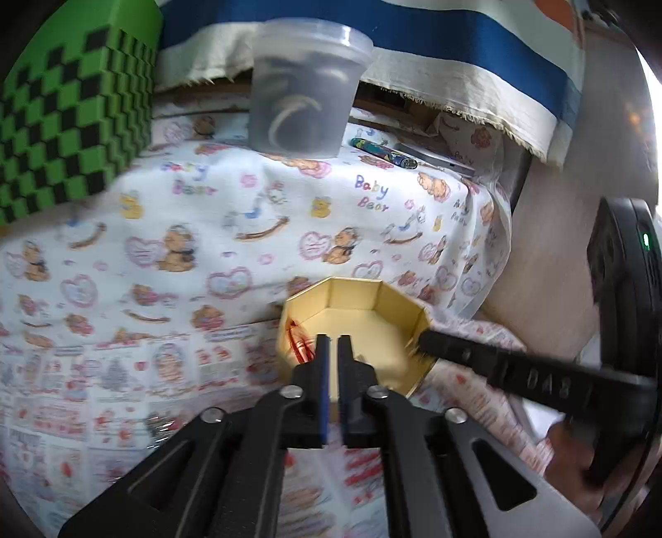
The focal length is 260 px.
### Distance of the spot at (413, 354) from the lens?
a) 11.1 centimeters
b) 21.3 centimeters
b

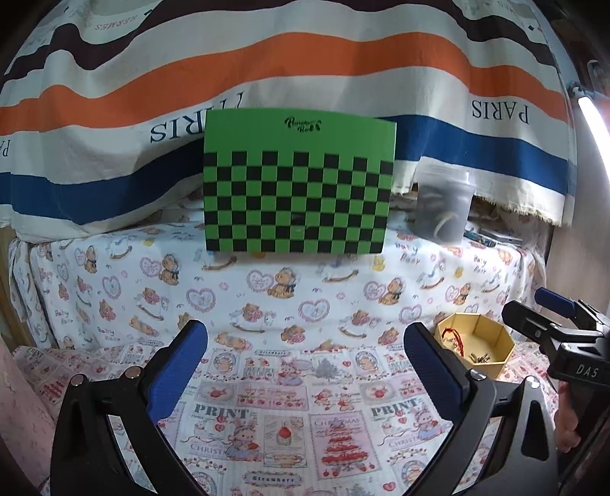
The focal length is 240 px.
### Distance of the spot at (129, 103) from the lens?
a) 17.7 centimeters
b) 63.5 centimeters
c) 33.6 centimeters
a

